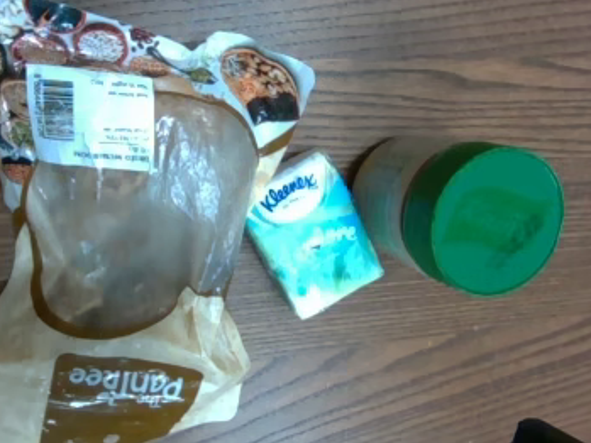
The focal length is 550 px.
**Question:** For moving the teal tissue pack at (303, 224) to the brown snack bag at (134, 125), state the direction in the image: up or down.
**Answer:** Up.

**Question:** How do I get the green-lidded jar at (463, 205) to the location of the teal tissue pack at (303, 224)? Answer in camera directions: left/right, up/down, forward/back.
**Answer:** Left 6.2 cm, then down 0.6 cm, then forward 4.5 cm.

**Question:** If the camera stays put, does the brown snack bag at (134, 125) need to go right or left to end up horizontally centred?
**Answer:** Right.

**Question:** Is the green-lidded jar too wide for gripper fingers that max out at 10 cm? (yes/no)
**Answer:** No.

